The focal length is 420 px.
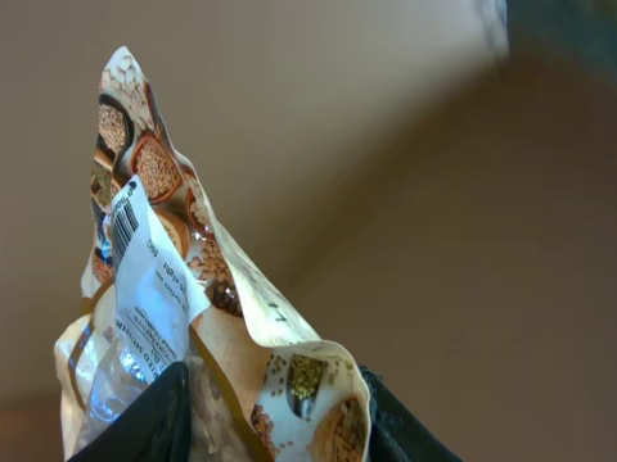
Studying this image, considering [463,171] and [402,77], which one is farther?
[463,171]

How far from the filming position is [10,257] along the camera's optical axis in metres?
0.340

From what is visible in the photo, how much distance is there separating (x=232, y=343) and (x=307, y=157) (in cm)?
49.8

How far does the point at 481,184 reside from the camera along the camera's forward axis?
2.181ft

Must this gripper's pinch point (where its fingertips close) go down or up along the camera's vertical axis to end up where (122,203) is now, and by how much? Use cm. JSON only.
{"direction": "up", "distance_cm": 4.2}

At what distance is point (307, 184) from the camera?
24.24 inches

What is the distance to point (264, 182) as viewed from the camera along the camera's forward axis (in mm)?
534

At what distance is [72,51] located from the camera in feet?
0.872

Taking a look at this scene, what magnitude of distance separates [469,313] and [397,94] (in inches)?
13.29

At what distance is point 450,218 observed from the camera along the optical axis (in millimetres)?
667

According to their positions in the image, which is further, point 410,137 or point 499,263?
point 410,137

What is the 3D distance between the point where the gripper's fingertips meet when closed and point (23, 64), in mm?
274

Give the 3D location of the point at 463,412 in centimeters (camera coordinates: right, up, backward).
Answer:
(21.5, -25.5, -60.3)

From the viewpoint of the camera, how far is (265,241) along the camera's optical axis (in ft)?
2.128

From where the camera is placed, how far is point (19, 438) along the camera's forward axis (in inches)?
16.74

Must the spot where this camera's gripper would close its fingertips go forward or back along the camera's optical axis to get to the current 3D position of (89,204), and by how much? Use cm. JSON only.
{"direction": "forward", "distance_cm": 26.8}

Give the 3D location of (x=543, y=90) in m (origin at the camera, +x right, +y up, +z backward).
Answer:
(0.358, 0.216, -0.669)

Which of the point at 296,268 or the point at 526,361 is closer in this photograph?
the point at 526,361

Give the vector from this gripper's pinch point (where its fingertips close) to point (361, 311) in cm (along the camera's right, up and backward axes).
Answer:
(9.2, -9.3, -58.1)

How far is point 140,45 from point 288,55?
0.158 meters

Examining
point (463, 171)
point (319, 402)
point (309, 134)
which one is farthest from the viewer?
point (463, 171)

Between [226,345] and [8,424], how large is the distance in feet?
1.659

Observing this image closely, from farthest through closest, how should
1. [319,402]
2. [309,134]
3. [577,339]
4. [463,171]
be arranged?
[463,171] > [577,339] > [309,134] > [319,402]

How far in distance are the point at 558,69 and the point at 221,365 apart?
76.1cm

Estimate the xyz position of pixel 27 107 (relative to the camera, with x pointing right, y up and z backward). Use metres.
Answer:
(-0.193, 0.086, -0.269)

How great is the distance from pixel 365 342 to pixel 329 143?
31.3 cm

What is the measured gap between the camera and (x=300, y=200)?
634mm
